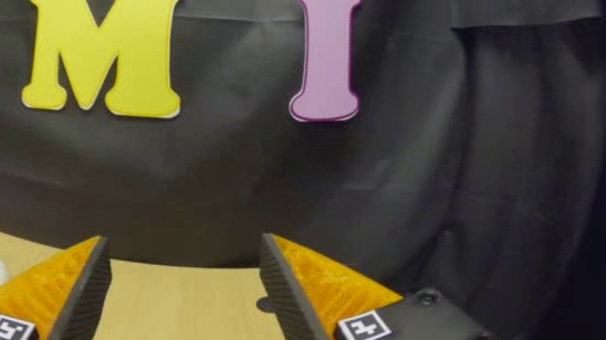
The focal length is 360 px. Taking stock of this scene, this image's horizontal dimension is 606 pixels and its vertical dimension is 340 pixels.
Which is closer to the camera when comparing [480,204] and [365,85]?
[365,85]

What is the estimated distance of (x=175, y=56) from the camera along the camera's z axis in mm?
643

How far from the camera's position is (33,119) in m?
0.63

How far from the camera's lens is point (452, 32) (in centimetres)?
89.7

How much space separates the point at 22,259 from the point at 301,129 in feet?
2.33

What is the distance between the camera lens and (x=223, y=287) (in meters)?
0.73

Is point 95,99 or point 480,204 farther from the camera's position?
point 480,204

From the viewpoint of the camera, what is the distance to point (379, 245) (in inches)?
35.73

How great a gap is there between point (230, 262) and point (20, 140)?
1.926 feet

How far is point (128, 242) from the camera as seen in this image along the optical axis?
735mm

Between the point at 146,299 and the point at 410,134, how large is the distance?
72.1cm

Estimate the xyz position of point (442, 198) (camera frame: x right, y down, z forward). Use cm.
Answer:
(40.7, 9.9, 98.4)

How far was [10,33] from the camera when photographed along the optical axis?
0.59 meters

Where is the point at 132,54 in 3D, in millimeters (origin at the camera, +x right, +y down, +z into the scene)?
(-329, -261, 627)

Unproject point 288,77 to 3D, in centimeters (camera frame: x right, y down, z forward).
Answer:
(-2.3, -20.2, 69.1)

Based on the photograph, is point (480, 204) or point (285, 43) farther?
point (480, 204)

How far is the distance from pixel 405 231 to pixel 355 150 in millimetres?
308

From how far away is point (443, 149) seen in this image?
0.93 m

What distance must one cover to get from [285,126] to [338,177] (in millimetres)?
185

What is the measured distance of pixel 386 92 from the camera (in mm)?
815

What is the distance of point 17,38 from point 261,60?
58.6cm
